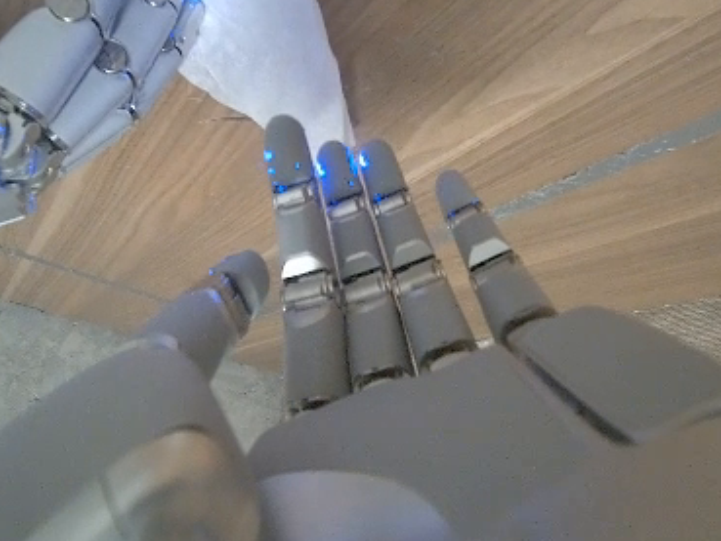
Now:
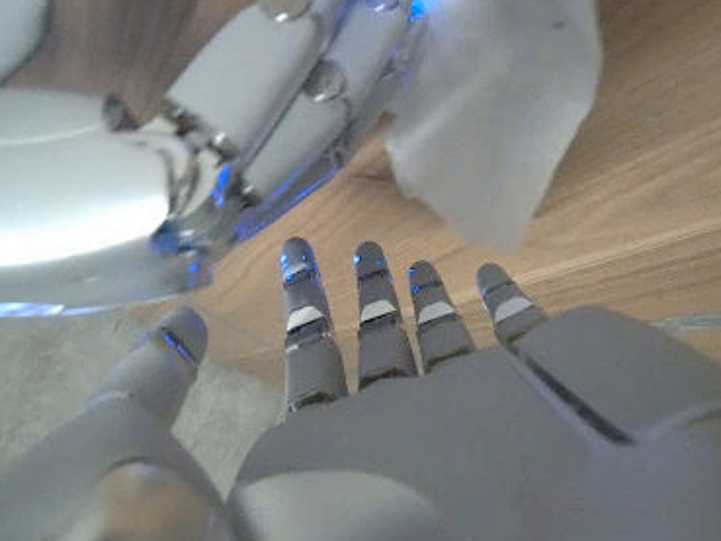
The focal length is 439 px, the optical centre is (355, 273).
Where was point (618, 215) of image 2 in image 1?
[433, 131]
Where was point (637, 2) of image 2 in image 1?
out of view
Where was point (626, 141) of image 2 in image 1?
[424, 71]
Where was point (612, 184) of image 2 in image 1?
[423, 106]
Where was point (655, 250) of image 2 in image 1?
[465, 156]
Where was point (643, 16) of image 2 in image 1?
out of view
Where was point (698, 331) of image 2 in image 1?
[509, 216]
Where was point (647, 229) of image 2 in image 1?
[456, 139]
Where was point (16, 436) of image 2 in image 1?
out of view
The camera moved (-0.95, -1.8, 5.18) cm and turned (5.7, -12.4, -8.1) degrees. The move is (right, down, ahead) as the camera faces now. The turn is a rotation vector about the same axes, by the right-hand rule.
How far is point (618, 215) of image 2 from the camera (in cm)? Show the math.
In image 1: (433, 131)
Lens distortion: small, but non-square pixels can throw off triangulation
Depth by eye ≈ 20.8 cm
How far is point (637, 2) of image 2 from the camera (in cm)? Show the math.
In image 1: out of view, so can't triangulate
Depth by eye ≈ 13.5 cm
